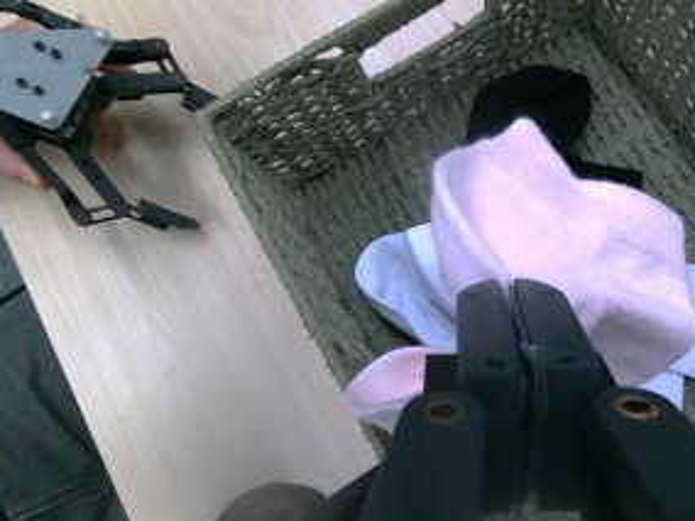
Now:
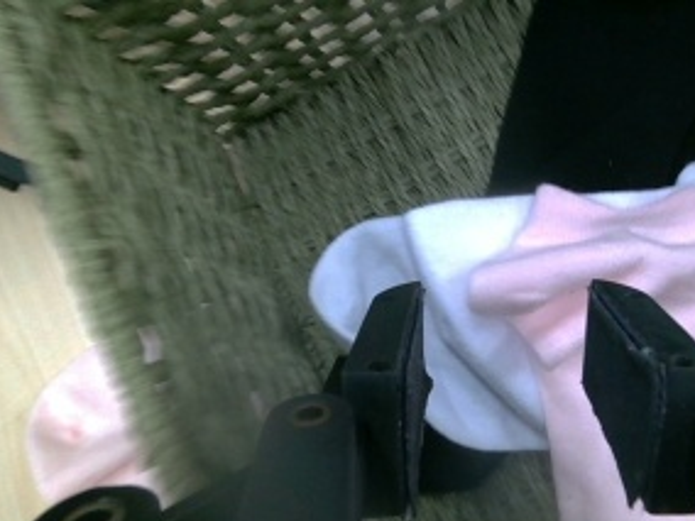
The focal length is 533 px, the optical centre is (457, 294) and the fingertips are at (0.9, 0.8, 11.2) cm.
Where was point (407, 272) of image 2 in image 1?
[407, 263]
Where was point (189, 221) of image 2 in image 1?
[294, 242]
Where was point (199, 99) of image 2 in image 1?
[282, 171]
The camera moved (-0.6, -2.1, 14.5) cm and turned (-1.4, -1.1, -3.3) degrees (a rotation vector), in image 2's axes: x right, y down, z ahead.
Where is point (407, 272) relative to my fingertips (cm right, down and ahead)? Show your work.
Match in image 1: (407, 263)
Lens distortion: small
Without the rotation = (407, 263) rotated by (1.4, 1.1, 3.3) degrees = (419, 247)
Disparity in y = 247 − 272 = -25 px
Pixels from centre = 247 − 294 = -47 px
Depth = (focal length × move down − pixels from centre × move ahead) ÷ disparity = (533 × (-2.1) − (-47) × 14.5) ÷ (-25) = (-1119.3 − (-681.5)) ÷ (-25) = -437.8 ÷ (-25) = 17.5 cm
Right of the camera = (x − centre x) × depth ÷ focal length = (407 − 457) × 17.5 ÷ 533 = -1.6 cm
Down from the camera = (y − centre y) × depth ÷ focal length = (272 − 294) × 17.5 ÷ 533 = -0.7 cm
Offset = (right, down, depth) − fingertips = (-1.6, -0.7, 17.5) − (0.9, 0.8, 11.2) = (-2.5, -1.5, 6.3) cm
If I closed now, would that point be between the fingertips? no
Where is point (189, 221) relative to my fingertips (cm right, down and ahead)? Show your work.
Match in image 1: (294, 242)
Lens distortion: small
Without the rotation = (294, 242) rotated by (1.4, 1.1, 3.3) degrees = (308, 220)
Disparity in x = 308 − 189 = 119 px
Pixels from centre = 308 − 457 = -149 px
Depth = (focal length × move right − pixels from centre × move ahead) ÷ disparity = (533 × (-0.6) − (-149) × 14.5) ÷ 119 = (-319.8 − (-2160.5)) ÷ 119 = 1840.7 ÷ 119 = 15.5 cm
Right of the camera = (x − centre x) × depth ÷ focal length = (189 − 457) × 15.5 ÷ 533 = -7.8 cm
Down from the camera = (y − centre y) × depth ÷ focal length = (221 − 294) × 15.5 ÷ 533 = -2.1 cm
Offset = (right, down, depth) − fingertips = (-7.8, -2.1, 15.5) − (0.9, 0.8, 11.2) = (-8.7, -2.9, 4.3) cm
If I closed now, would that point be between the fingertips? no
